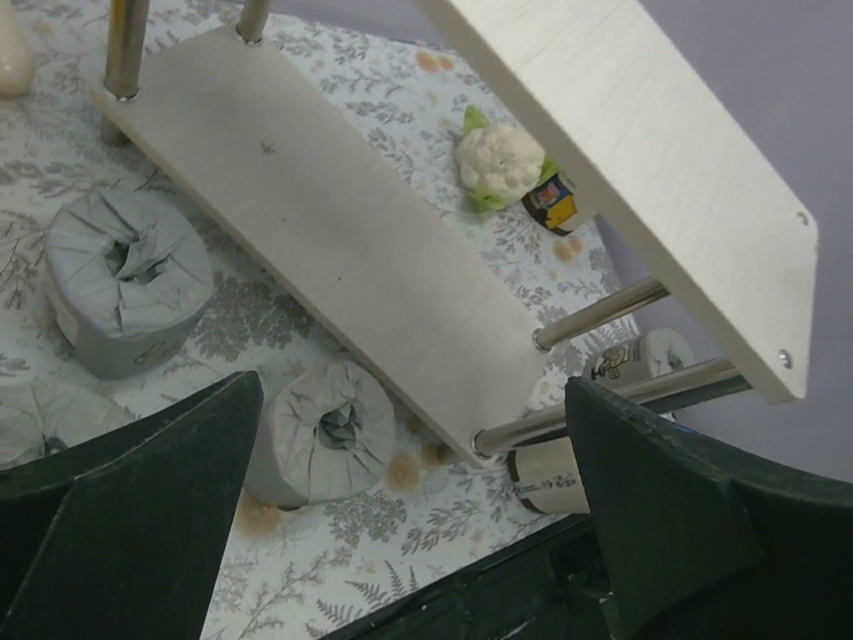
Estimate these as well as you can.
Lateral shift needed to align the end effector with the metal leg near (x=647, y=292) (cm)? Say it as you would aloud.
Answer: Right twenty-one centimetres
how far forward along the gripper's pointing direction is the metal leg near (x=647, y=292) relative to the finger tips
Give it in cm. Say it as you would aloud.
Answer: Twenty-five centimetres
